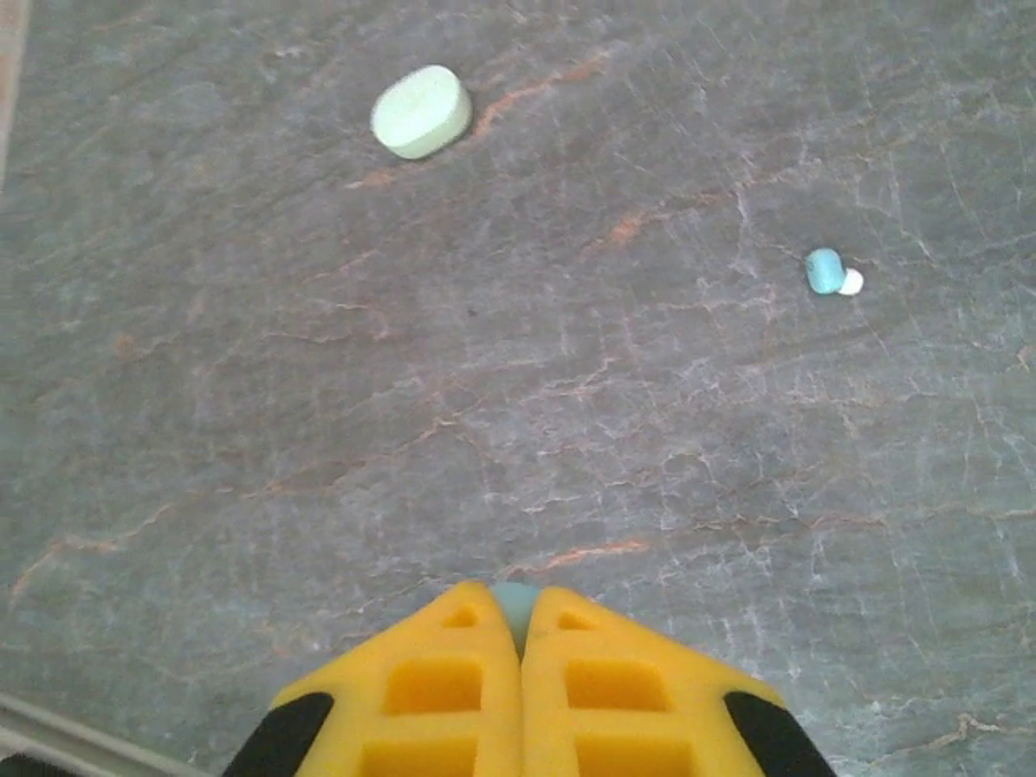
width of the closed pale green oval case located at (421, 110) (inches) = 2
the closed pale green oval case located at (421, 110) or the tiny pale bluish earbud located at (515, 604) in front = tiny pale bluish earbud
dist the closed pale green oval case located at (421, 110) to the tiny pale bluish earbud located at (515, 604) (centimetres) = 34
